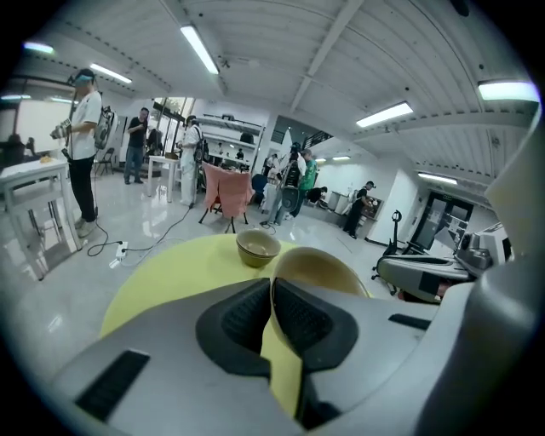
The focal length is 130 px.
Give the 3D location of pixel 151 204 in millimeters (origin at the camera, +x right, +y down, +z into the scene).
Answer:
(-2087, -201, 1794)

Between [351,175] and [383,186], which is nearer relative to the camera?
[383,186]

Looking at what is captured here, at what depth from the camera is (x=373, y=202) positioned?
3.34 metres

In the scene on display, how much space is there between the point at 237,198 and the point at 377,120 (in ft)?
9.22

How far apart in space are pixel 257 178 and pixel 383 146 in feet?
12.87

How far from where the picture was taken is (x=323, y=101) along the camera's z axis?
7.508 feet

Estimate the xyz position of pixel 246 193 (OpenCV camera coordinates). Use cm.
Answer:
(-30.4, -28.5, 160.5)

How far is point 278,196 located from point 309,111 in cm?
273.3

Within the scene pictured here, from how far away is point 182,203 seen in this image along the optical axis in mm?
2166

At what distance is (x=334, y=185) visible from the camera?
5.39 m

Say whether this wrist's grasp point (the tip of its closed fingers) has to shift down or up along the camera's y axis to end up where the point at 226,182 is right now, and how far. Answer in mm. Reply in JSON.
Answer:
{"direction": "up", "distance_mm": 435}

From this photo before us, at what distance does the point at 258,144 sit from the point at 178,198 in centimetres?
220.6

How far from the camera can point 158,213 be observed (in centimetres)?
166.0

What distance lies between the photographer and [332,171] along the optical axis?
18.522 ft

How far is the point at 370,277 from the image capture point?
1.69m

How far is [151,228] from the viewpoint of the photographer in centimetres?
129.8

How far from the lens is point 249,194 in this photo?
173.2 cm

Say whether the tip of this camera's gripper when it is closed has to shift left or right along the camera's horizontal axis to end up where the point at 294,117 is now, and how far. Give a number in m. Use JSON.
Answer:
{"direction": "right", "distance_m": 0.652}

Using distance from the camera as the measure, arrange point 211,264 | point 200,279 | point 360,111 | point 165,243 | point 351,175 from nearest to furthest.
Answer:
point 200,279, point 211,264, point 165,243, point 360,111, point 351,175

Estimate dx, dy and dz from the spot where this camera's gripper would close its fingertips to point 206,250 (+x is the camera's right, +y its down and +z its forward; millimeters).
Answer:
(-174, 36, 202)

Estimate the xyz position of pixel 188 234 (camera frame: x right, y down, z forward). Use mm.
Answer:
(-1042, 233, 1486)

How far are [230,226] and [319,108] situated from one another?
3515 mm

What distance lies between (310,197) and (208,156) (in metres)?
4.24

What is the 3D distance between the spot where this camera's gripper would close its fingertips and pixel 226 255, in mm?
249

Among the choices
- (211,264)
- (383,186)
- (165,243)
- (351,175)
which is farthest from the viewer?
(351,175)

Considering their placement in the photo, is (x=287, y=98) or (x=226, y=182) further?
(x=287, y=98)

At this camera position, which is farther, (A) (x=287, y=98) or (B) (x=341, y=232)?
(B) (x=341, y=232)
